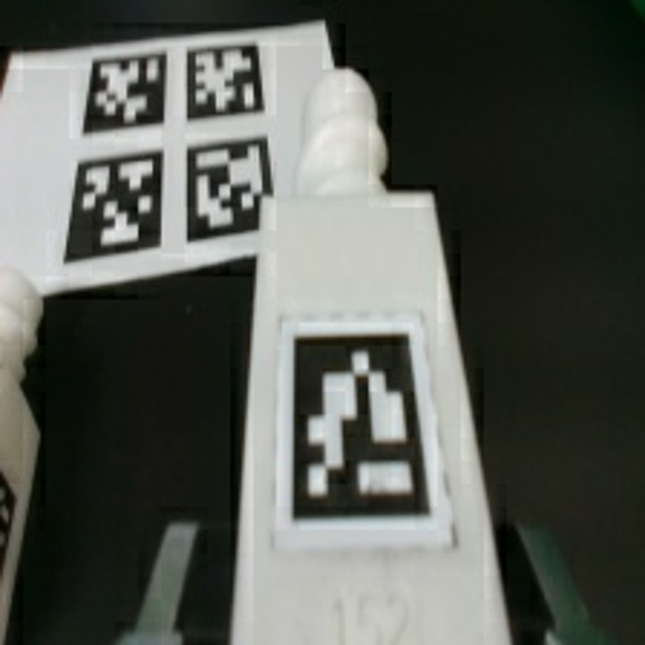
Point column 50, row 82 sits 29 centimetres from the camera.
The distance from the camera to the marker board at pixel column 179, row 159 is 27 centimetres.
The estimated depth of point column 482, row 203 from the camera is 26 centimetres.
